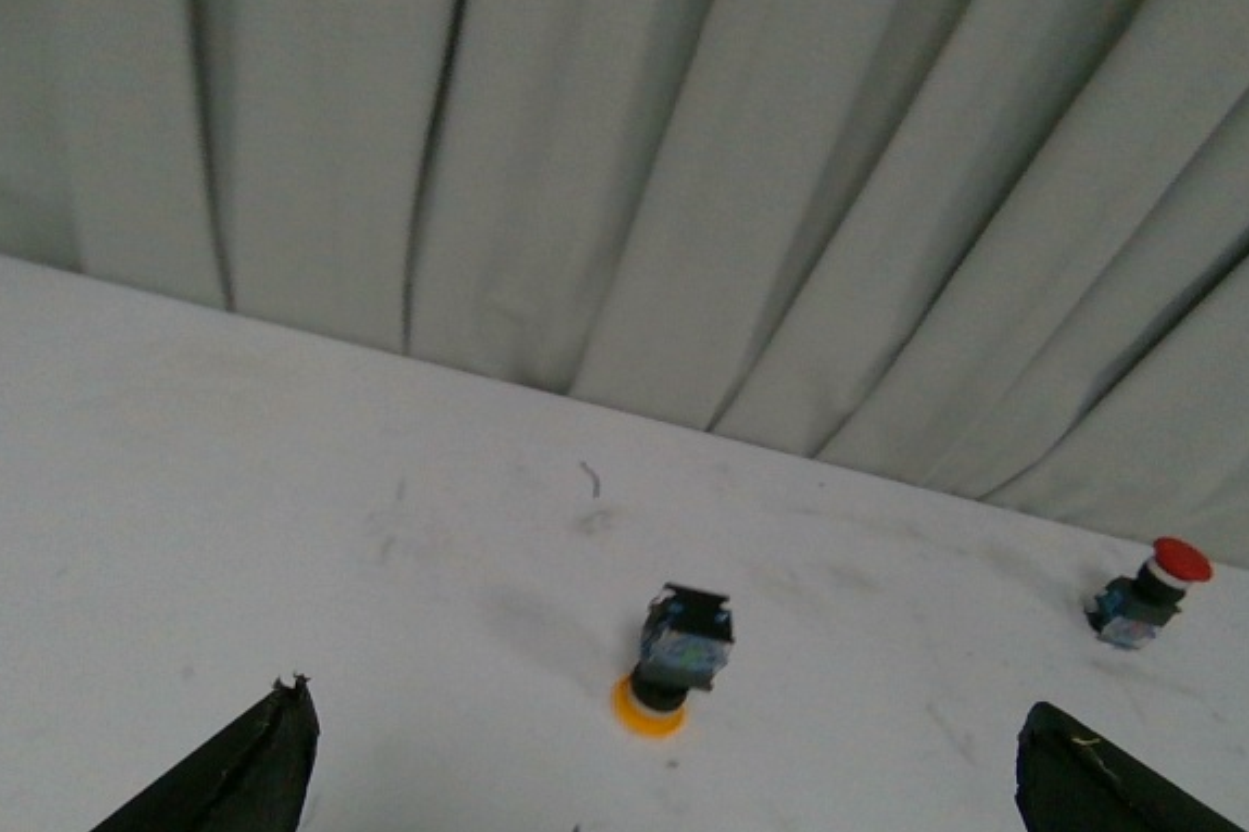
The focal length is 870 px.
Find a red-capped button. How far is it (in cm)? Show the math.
Location: (1180, 559)
Endpoints: (1153, 546), (1211, 575)
Size in the image = √((1211 - 1153)² + (575 - 546)²) = 65 px
Actual size ≈ 3.9 cm
Distance = focal length · actual size / size in the image = 870 · 3.9 / 65 = 52.2 cm
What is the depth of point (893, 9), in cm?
42.7
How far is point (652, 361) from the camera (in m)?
0.581
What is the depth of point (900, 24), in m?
0.435
